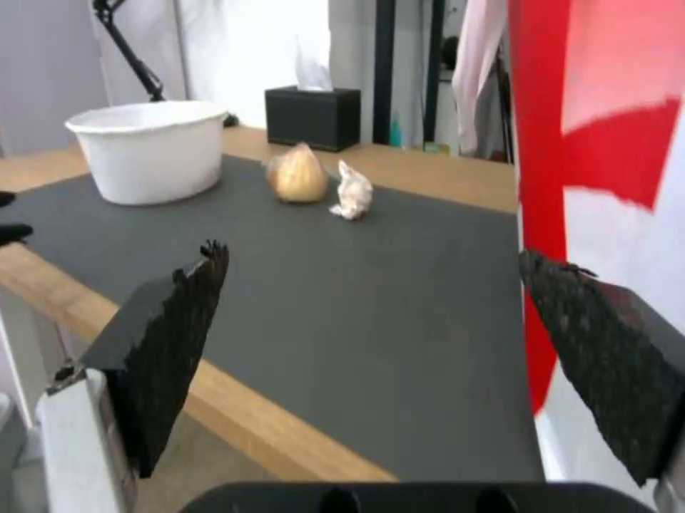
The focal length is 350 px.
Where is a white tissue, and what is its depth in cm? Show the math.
Pixel: (355, 189)
Edge pixels: (337, 188), (371, 195)
Span in the image = √((371 - 337)² + (195 - 188)²) = 35 px
True span ≈ 5.0 cm
Depth = focal length · true span / span in the image = 350 · 5.0 / 35 = 50.0 cm
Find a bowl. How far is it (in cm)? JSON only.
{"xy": [150, 154], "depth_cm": 49.9}
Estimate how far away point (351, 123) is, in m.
0.830
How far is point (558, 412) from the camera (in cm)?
18.6
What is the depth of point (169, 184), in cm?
52.9
